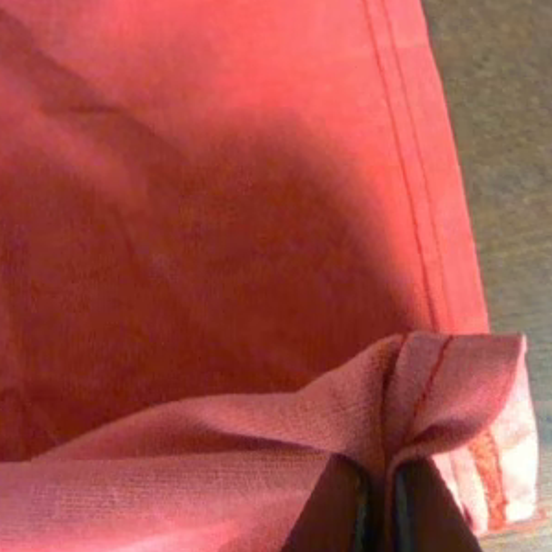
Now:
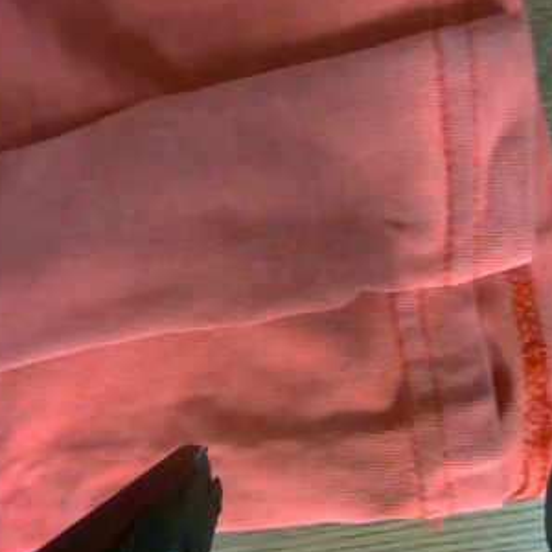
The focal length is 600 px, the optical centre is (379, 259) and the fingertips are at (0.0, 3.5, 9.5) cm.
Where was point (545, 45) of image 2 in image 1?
[474, 180]
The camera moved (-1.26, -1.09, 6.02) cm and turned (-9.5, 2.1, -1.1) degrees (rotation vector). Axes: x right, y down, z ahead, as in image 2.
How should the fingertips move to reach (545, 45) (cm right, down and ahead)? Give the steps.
Match in image 1: (474, 180)
Lens distortion: small
With the camera's turn undone = (474, 180) rotated by (9.5, -2.1, 1.1) degrees = (457, 78)
Disparity in x = 457 − 545 = -88 px
Pixels from centre = 457 − 379 = 78 px
Depth = (focal length × move right − pixels from centre × move ahead) / disparity = (600 × (-1.26) − 78 × 6.02) / (-88) = (-756 − 469.56) / (-88) = -1225.56 / (-88) = 13.9 cm
Right of the camera = (x − centre x) × depth / focal length = (545 − 379) × 13.9 / 600 = 3.8 cm
Down from the camera = (y − centre y) × depth / focal length = (45 − 259) × 13.9 / 600 = -5.0 cm
Offset = (right, down, depth) − fingertips = (3.8, -5.0, 13.9) − (0.0, 3.5, 9.5) = (3.8, -8.5, 4.4) cm
Between the fingers? no
